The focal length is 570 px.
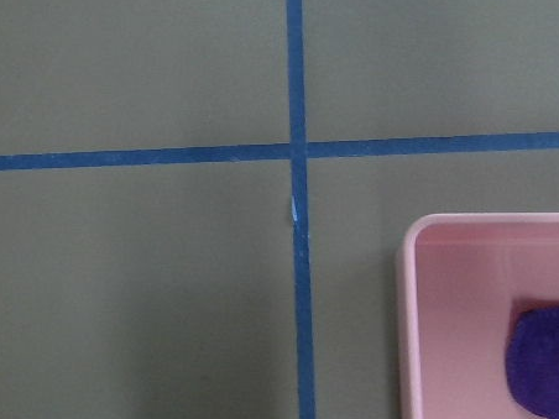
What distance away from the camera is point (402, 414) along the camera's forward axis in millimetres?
342

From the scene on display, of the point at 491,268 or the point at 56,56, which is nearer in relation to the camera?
the point at 491,268

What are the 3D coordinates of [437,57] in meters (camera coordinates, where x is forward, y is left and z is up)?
(0.358, -0.098, 0.095)

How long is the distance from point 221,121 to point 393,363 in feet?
0.599

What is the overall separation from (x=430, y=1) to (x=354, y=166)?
115mm

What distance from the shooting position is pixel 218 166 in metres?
0.363

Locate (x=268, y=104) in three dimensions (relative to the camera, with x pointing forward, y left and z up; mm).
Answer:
(363, 7, 67)

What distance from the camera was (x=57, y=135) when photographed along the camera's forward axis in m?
0.371

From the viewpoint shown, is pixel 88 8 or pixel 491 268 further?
pixel 88 8

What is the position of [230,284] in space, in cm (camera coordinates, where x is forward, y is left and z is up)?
(35.8, 3.1, -4.7)

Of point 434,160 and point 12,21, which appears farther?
point 12,21

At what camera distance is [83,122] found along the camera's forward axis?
371mm

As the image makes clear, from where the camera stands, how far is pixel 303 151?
0.360 meters

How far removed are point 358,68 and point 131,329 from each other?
218 millimetres

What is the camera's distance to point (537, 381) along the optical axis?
0.328 meters

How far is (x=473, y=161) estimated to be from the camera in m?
0.353

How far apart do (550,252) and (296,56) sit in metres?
0.194

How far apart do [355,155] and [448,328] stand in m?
0.117

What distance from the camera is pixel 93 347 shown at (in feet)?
1.184

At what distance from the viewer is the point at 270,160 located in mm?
361

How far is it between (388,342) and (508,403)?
0.245ft
